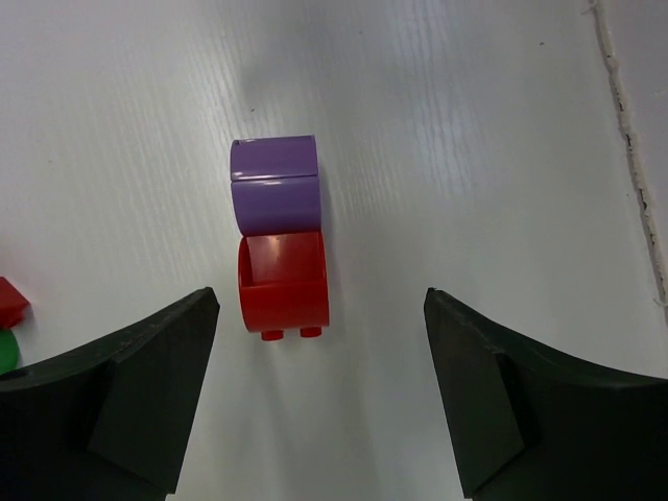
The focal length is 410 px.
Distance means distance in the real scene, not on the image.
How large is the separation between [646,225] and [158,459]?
249mm

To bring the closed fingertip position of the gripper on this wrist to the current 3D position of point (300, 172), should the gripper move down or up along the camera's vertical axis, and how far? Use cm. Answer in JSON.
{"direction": "up", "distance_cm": 4.7}

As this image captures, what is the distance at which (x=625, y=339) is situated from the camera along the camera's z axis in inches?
8.52

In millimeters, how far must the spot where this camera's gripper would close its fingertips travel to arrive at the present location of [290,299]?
11

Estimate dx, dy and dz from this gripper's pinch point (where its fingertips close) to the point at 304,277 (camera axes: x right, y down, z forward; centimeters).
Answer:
(-0.6, -0.9, 0.2)

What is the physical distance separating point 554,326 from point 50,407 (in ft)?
0.721

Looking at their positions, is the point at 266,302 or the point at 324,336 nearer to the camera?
the point at 266,302

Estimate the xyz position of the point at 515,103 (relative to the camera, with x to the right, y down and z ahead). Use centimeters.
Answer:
(9.3, -7.7, 21.3)

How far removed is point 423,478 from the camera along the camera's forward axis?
8.31 inches

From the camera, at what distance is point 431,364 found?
211mm

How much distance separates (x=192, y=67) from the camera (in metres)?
0.205

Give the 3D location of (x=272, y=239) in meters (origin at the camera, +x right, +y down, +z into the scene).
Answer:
(-0.025, -0.004, 0.156)

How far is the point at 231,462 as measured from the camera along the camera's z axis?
20.6 cm

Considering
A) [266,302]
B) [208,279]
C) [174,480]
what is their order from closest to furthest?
[174,480] < [266,302] < [208,279]

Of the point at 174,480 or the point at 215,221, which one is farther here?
the point at 215,221

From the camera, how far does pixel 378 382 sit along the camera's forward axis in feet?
0.688

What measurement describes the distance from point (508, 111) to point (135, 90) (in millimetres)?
191

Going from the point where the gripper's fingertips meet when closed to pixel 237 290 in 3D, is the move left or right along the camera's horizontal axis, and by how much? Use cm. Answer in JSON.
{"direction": "left", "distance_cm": 4.4}

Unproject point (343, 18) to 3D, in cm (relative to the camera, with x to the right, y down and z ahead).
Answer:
(0.3, -11.9, 20.8)

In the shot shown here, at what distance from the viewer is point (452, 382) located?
0.393ft

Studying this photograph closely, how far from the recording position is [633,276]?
21.7cm

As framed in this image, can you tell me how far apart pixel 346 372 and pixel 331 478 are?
5.6 cm

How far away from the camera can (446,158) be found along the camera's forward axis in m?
0.211

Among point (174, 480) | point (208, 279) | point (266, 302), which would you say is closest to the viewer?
point (174, 480)

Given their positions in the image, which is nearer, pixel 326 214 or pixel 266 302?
pixel 266 302

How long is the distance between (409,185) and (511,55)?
0.088 m

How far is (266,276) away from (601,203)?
0.182m
